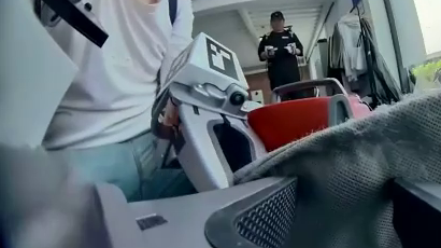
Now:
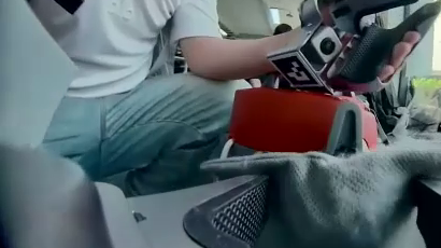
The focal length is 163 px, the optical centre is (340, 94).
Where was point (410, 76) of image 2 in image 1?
[407, 66]
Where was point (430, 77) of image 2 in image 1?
[427, 61]
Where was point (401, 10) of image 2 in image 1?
[383, 7]
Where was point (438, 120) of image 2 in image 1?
out of view
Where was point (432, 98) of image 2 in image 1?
[434, 81]
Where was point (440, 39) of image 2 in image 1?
[427, 24]
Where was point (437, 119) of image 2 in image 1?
out of view
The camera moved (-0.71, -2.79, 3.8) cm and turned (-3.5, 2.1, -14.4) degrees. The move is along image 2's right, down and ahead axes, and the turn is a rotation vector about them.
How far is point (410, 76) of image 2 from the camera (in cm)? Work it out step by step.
In image 1: (407, 66)
Lens distortion: small
With the camera's turn undone = (407, 66) rotated by (3.5, -2.1, 14.4) degrees = (407, 73)
Disparity in x = 407 - 410 = -3 px, too small to triangulate
Depth ≈ 187.1 cm
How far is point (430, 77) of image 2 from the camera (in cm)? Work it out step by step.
In image 1: (427, 61)
Lens distortion: too large to triangulate
Depth ≈ 159.4 cm
